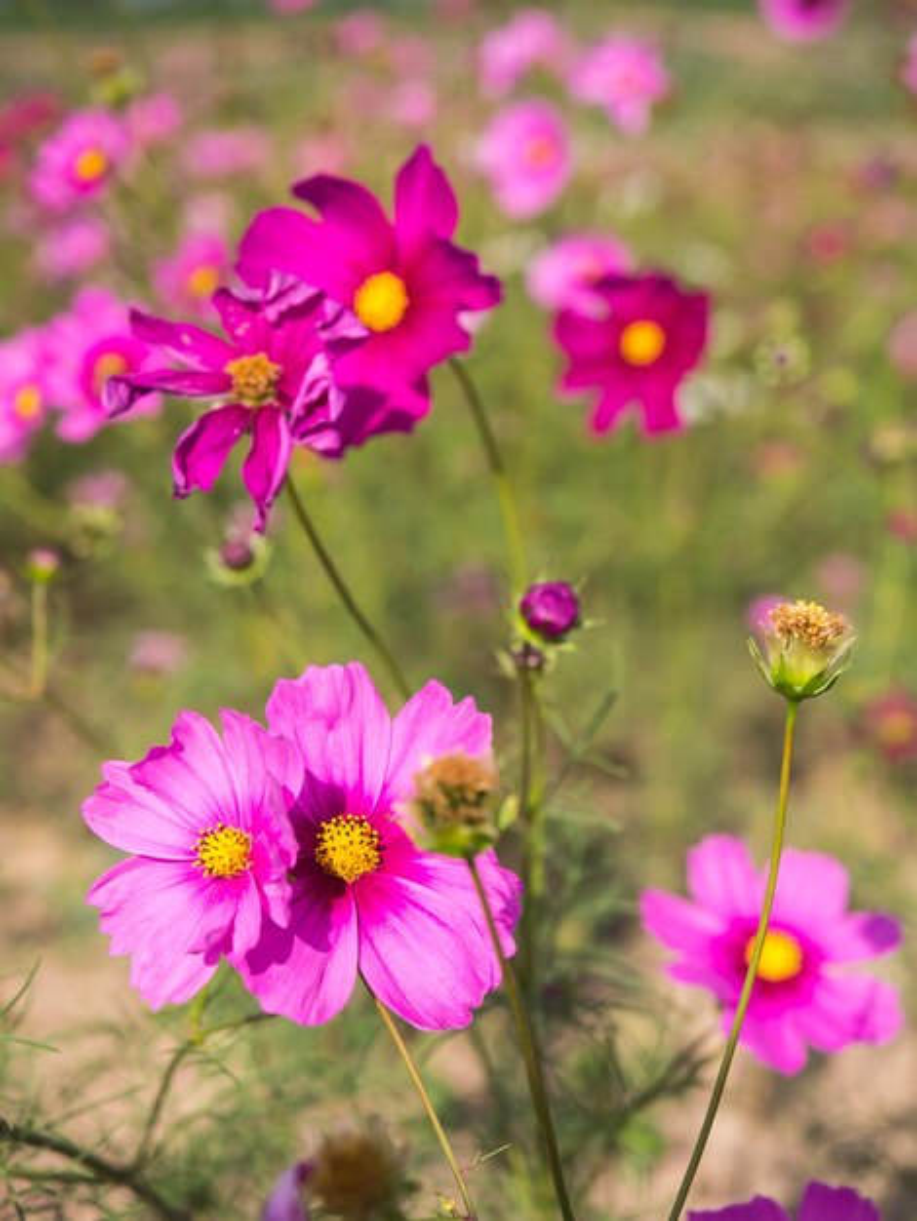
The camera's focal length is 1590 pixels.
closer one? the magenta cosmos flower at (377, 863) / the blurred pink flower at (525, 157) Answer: magenta cosmos flower
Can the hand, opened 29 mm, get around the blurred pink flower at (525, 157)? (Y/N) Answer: N.
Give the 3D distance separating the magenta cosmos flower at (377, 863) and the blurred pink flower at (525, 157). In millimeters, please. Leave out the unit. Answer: 640
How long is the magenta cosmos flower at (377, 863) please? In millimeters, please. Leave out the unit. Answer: 75
